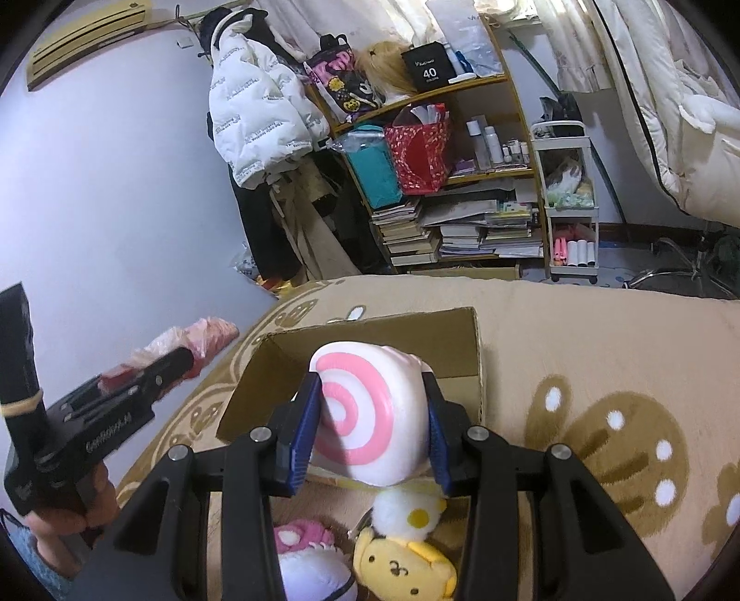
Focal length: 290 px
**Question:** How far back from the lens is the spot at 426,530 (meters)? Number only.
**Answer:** 0.168

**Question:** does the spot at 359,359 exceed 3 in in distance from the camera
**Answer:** yes

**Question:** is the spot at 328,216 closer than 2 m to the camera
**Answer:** yes

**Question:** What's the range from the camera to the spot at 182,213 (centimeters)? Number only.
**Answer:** 103.5

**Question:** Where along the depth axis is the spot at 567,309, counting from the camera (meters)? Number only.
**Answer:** 0.319

